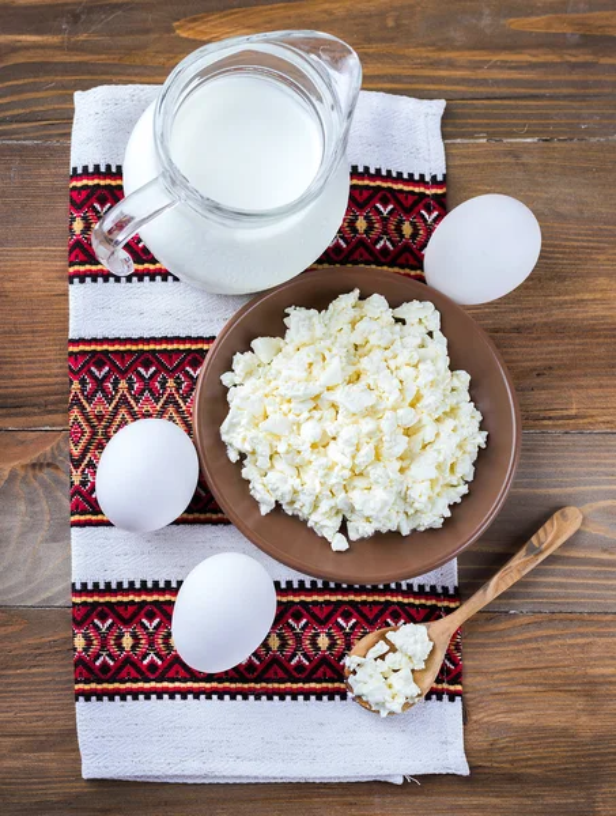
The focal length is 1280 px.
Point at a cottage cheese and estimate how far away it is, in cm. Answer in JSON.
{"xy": [354, 420], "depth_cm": 60.9}
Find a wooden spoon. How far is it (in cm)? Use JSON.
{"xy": [477, 600], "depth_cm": 65.2}
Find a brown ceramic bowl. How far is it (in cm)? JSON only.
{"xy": [378, 546], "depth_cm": 63.1}
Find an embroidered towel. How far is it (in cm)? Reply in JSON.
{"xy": [146, 570], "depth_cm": 65.3}
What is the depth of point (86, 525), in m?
0.652
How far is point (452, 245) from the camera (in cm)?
62.9
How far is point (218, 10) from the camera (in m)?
0.680
